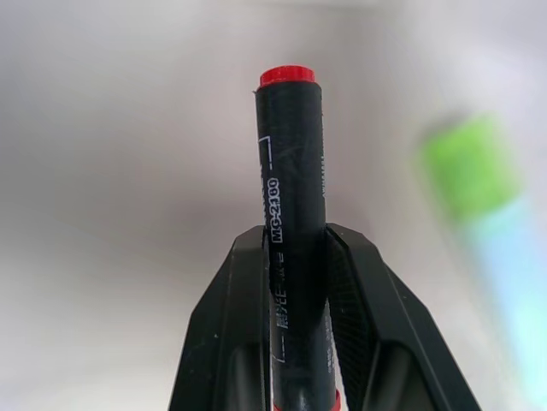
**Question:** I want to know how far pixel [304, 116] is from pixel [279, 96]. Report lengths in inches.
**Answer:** 0.3in

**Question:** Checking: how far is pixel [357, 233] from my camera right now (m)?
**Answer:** 0.088m

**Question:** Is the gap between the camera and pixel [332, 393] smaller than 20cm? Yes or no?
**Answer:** yes

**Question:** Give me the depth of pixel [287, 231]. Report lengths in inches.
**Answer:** 3.4in

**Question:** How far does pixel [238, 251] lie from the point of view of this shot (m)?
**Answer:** 0.079m

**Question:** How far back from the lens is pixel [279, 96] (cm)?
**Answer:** 8.2cm

